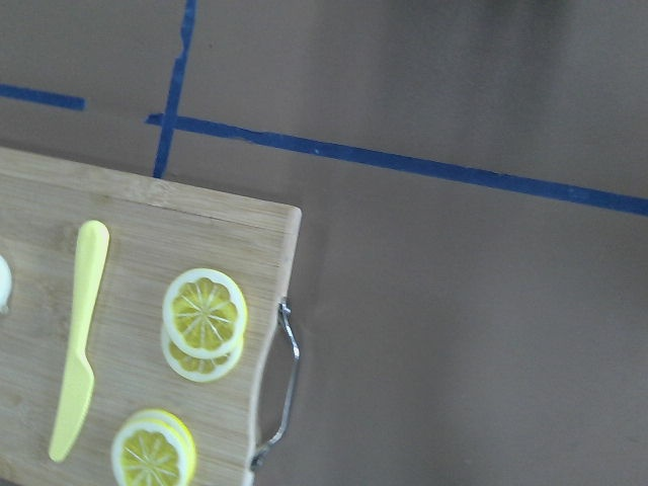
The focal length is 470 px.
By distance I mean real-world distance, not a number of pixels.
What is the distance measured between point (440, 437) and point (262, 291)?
0.490ft

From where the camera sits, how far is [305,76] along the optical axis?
320mm

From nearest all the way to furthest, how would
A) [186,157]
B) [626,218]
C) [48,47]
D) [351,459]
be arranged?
[626,218] → [351,459] → [186,157] → [48,47]

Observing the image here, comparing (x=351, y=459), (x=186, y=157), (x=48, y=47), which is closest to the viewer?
(x=351, y=459)

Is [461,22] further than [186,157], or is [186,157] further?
[186,157]

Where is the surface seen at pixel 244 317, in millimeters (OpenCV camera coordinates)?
(-52, 49, 303)

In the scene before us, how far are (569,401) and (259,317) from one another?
200 mm

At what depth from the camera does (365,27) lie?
1.024 feet

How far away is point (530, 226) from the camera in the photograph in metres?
0.292

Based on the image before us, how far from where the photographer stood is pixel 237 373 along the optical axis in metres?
0.311

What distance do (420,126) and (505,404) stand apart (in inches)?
7.30

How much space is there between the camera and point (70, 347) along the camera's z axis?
1.085 feet

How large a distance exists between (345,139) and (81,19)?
227 mm

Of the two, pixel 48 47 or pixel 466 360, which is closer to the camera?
pixel 466 360

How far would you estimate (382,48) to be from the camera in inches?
12.20

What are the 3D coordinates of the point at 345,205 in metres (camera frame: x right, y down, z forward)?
(0.014, -0.024, 0.314)

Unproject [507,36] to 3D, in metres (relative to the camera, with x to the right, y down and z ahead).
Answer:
(0.115, -0.129, 0.294)

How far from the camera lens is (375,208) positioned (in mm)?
311

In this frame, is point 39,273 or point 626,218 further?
point 39,273

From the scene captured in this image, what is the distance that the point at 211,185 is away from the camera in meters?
0.333

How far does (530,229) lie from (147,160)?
10.57 inches

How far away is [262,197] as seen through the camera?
1.069 feet

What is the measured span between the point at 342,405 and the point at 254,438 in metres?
0.063
